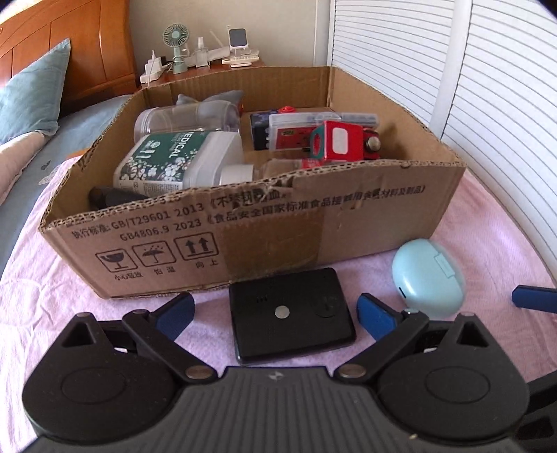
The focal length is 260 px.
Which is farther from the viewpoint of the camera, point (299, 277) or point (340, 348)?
point (299, 277)

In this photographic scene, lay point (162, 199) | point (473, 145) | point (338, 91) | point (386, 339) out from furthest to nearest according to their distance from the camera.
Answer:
point (473, 145) → point (338, 91) → point (162, 199) → point (386, 339)

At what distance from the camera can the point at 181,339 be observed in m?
0.137

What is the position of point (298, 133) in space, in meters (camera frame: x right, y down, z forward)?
(0.018, -0.078, 0.189)

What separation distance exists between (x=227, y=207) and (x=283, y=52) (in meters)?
1.194

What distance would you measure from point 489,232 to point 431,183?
13.5 centimetres

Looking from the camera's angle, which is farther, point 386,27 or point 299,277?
point 386,27

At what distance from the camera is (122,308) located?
0.488 ft

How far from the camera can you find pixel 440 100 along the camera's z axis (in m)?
0.436

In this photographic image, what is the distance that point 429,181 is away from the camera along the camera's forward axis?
12.5 cm

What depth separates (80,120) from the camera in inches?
24.54

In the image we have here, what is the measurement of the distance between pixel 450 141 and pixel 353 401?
60.0 cm

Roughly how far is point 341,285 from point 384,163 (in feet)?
0.271

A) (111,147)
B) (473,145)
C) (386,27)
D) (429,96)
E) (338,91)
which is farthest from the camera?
(386,27)

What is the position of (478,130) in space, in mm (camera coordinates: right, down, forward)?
(402, -205, 365)

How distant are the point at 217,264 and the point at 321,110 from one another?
26.9cm

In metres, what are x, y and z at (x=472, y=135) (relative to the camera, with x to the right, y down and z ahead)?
(0.399, -0.199, 0.384)

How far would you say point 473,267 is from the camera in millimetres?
163

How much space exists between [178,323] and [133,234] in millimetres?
49

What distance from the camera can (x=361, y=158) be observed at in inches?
6.52

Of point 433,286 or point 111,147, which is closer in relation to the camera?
point 433,286

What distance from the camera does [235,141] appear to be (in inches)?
6.78

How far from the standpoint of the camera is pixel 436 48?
1.329 feet
